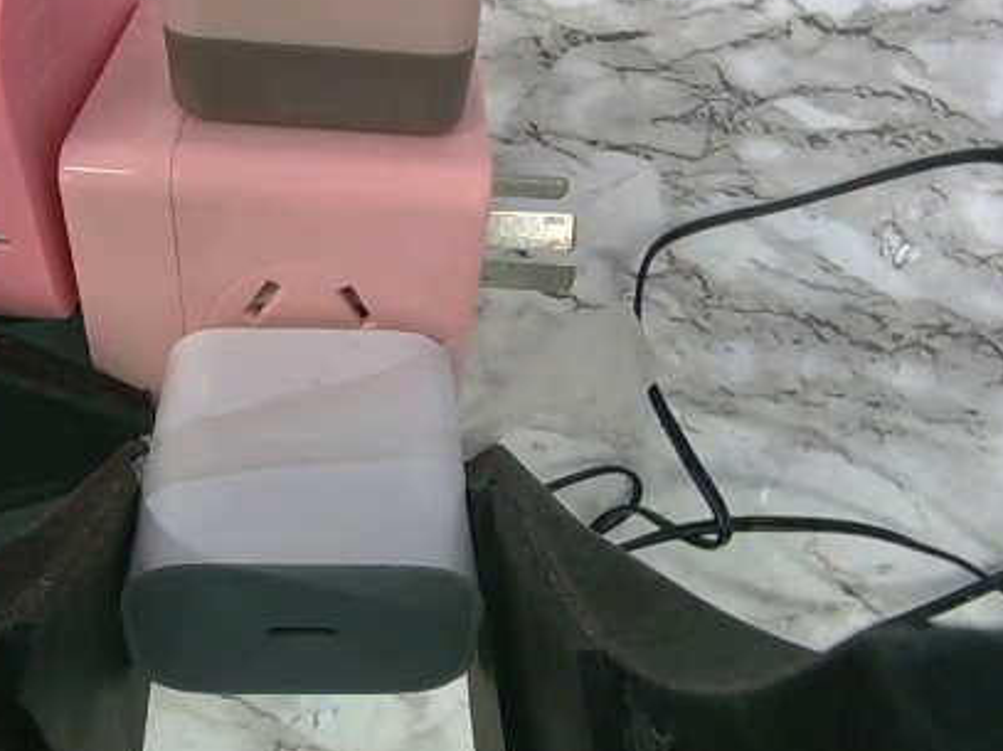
In a left-right flipped copy of this picture, which side would the pink block at (6, 1) be on relative to the white charger at (301, 562), left or right? Answer: right
In this photo, which edge of the white charger at (301, 562) faces toward the pink block at (6, 1): left or right? Answer: left
